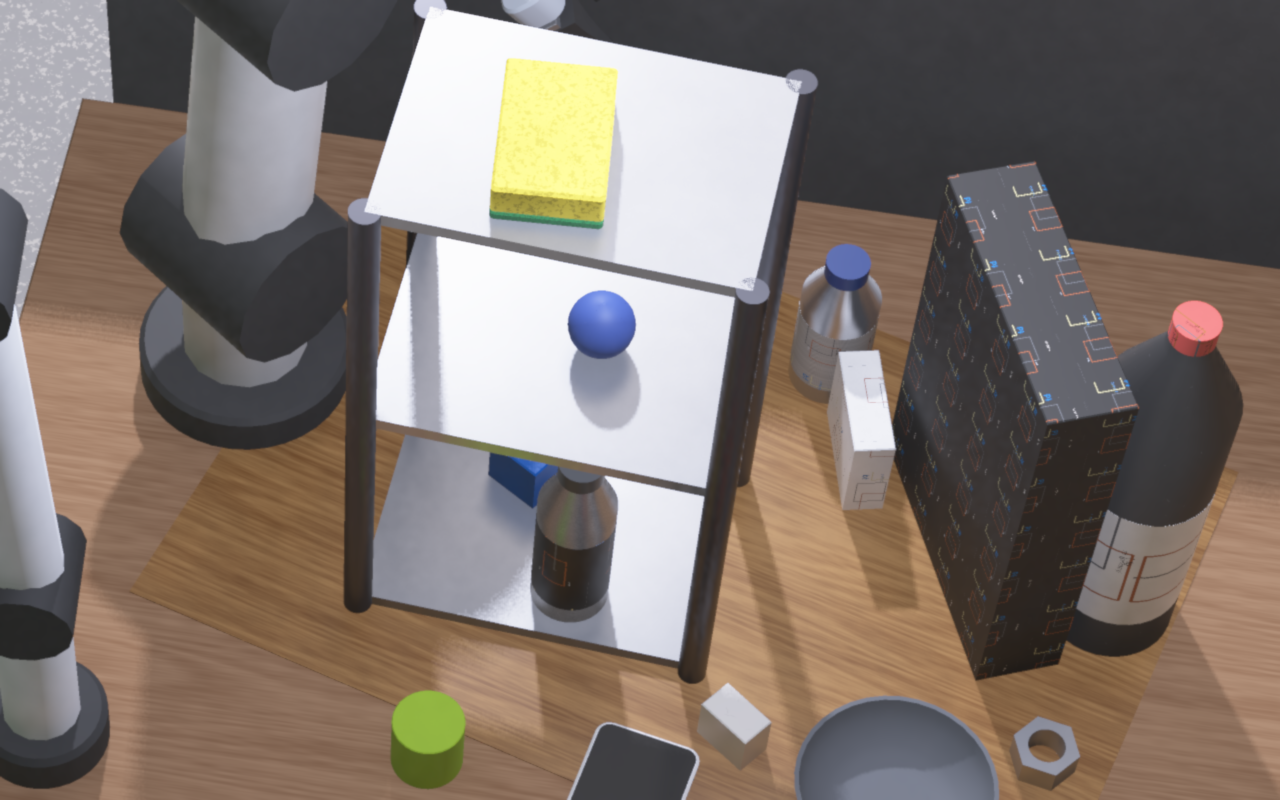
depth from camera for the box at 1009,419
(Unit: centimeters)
222 centimeters
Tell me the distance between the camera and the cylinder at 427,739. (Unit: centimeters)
228 centimeters
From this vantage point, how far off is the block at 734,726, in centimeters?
231 centimeters
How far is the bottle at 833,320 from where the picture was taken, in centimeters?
244 centimeters
